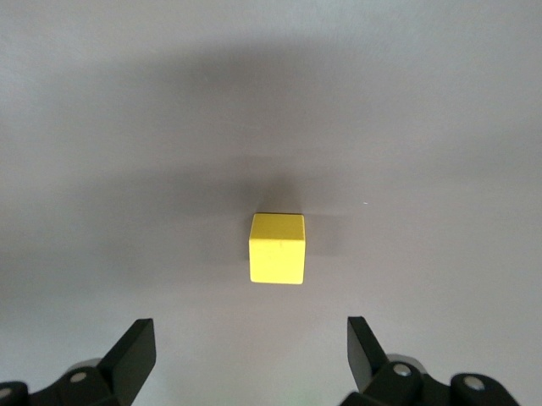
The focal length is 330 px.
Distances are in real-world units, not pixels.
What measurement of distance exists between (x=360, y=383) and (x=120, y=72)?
0.925 feet

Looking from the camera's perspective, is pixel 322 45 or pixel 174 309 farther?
pixel 174 309

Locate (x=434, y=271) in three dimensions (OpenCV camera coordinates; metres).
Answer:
(0.172, 0.072, 0.346)

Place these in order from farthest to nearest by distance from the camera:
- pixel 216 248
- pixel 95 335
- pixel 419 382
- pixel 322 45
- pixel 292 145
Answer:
pixel 95 335, pixel 216 248, pixel 292 145, pixel 322 45, pixel 419 382

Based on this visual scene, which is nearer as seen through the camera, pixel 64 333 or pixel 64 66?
pixel 64 66

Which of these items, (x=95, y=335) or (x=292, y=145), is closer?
(x=292, y=145)

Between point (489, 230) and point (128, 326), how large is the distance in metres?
0.427

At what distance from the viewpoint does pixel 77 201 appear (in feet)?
1.090

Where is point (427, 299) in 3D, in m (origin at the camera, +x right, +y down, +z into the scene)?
(0.172, 0.107, 0.363)

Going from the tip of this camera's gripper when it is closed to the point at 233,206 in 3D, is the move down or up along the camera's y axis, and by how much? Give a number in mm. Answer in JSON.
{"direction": "up", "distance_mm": 57}

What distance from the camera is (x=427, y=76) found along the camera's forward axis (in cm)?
25.9

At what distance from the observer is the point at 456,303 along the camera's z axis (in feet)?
1.192

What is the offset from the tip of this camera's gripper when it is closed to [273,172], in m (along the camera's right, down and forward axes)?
(0.012, -0.089, 0.142)

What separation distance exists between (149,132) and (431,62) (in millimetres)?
243

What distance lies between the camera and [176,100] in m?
0.279

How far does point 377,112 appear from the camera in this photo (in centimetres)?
27.4

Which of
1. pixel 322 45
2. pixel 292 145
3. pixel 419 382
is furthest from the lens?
pixel 292 145

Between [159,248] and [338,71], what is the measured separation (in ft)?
0.820

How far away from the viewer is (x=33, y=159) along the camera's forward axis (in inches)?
12.32

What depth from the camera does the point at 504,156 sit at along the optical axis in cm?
28.4

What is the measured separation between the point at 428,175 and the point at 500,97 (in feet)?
0.266

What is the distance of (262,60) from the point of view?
26.1cm

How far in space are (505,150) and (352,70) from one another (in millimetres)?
152

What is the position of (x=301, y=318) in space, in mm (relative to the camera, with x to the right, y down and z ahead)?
(33, 135, 388)

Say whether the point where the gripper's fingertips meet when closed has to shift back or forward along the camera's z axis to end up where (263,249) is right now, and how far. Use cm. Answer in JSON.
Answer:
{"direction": "forward", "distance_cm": 12.8}

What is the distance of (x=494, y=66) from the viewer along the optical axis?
253 millimetres

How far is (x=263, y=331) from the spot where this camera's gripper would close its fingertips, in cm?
25.8
